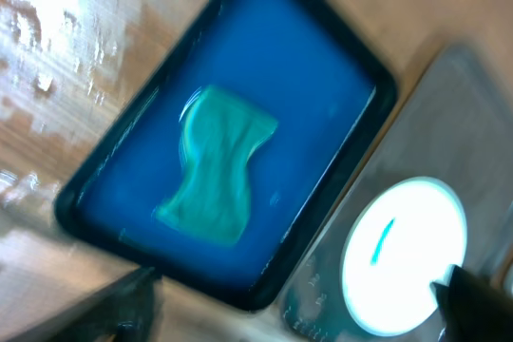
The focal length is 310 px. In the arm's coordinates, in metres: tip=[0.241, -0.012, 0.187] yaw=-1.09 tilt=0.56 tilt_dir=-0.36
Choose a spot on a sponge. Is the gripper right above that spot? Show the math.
Sponge: pixel (215, 162)
Where the gripper would land: (209, 193)
Gap right in the image ≈ 0.005 m
Gap up in the image ≈ 0.025 m
Image right, in the arm's axes = (cos(yaw), sin(yaw)) = (cos(-1.09), sin(-1.09)) = (0.462, -0.887)
Image up, in the arm's axes = (-sin(yaw), cos(yaw)) = (0.887, 0.462)
Move = gap right × image right + gap up × image up = 0.005 × (0.462, -0.887) + 0.025 × (0.887, 0.462) = (0.024, 0.007) m
Target = tip + move = (0.241, -0.012) + (0.024, 0.007) = (0.265, -0.005) m
Length of the move = √(0.024² + 0.007²) = 0.025 m
Lined up (within 0.02 m)? 0.025 ≥ 0.02, so no
